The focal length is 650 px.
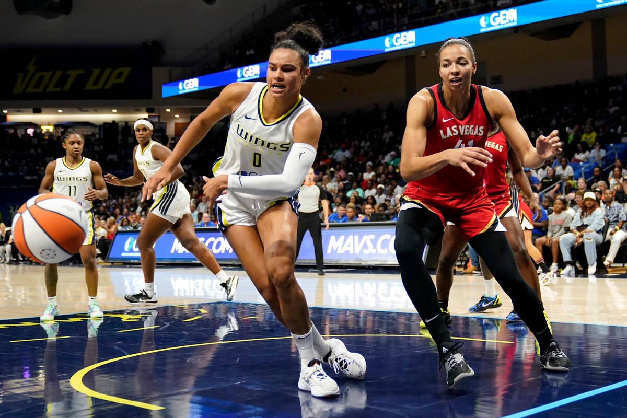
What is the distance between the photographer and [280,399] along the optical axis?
3348 millimetres

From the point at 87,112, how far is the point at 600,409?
3630 centimetres

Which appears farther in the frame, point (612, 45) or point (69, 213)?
point (612, 45)

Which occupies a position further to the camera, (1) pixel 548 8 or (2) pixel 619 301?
(1) pixel 548 8

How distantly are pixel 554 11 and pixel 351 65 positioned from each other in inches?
286

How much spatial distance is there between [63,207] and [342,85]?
77.1 ft

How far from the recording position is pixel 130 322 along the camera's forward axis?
6293 millimetres

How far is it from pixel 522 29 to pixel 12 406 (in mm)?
16217

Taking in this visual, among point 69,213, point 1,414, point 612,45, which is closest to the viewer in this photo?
point 1,414

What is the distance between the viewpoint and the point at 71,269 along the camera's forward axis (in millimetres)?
17703

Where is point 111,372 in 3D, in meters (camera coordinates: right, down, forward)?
(-1.25, 1.01, 4.02)

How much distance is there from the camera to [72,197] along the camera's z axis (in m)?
6.77

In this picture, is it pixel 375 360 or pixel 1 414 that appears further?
pixel 375 360

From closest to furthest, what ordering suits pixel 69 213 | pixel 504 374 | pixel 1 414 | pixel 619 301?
pixel 1 414 → pixel 504 374 → pixel 69 213 → pixel 619 301

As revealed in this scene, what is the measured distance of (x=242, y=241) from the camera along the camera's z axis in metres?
3.90

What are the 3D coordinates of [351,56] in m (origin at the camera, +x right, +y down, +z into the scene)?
(1.17, -4.66, 19.88)

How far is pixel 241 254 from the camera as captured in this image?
3916mm

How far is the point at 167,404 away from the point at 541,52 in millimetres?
20929

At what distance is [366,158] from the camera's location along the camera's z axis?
21.7 m

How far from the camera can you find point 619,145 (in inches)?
615

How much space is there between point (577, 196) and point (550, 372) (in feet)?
31.1

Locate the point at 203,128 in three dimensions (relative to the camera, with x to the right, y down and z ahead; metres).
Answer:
(-0.65, -0.48, 3.87)

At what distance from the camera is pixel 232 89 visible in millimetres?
3951
